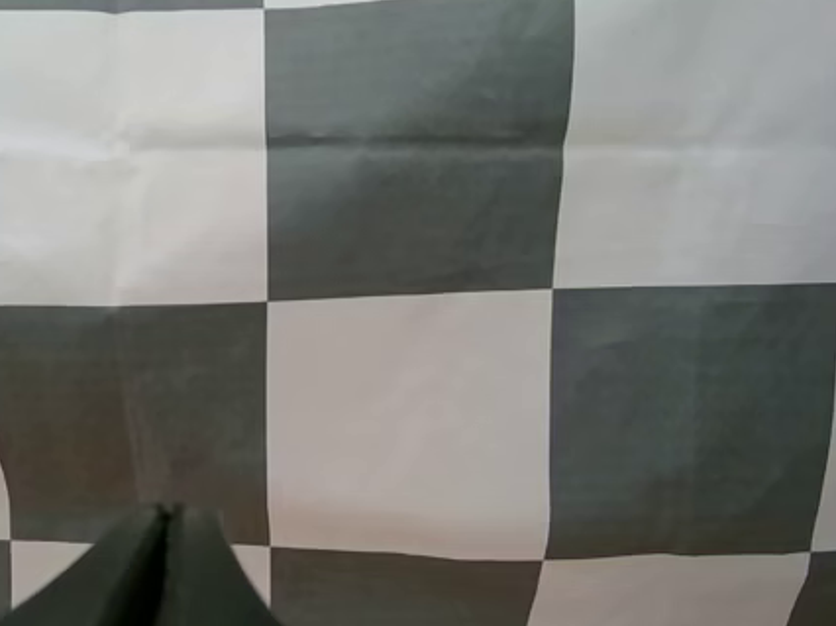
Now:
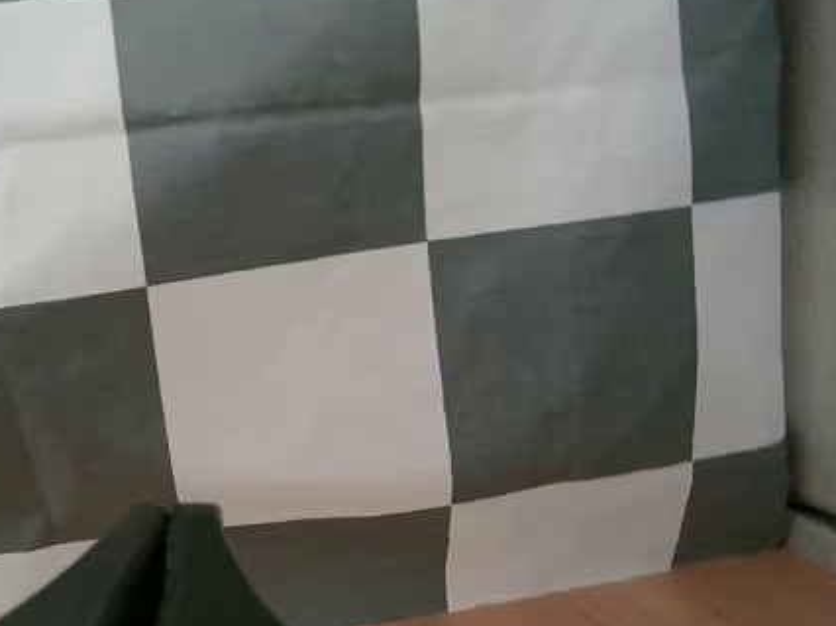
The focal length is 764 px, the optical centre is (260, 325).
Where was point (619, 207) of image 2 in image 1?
[761, 275]
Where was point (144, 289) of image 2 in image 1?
[264, 304]
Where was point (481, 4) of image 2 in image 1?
[640, 54]
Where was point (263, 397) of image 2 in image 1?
[367, 425]
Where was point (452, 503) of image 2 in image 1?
[544, 558]
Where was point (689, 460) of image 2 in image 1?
[807, 550]
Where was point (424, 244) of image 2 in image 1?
[549, 291]
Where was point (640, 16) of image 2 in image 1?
[810, 80]
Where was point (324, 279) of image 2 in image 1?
[444, 315]
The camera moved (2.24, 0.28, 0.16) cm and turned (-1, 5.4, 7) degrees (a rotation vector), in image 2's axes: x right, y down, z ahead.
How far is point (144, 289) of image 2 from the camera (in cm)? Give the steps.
Match in image 1: (264, 304)
Lens distortion: small
Without the rotation = (264, 304) rotated by (1, -5.4, -7) degrees = (189, 295)
Parallax in x = 189 - 144 = 45 px
Pixels from centre = 189 - 260 = -71 px
Depth = (focal length × move right - pixels from centre × move ahead) / parallax = (764 × 2.24 - (-71) × 0.16) / 45 = (1711.36 - (-11.36)) / 45 = 1722.72 / 45 = 38.3 cm
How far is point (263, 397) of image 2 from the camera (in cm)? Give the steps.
Match in image 1: (367, 425)
Lens distortion: small
Without the rotation = (367, 425) rotated by (1, -5.4, -7) degrees = (305, 401)
Parallax in x = 305 - 263 = 42 px
Pixels from centre = 305 - 260 = 45 px
Depth = (focal length × move right - pixels from centre × move ahead) / parallax = (764 × 2.24 - 45 × 0.16) / 42 = (1711.36 - 7.2) / 42 = 1704.16 / 42 = 40.6 cm
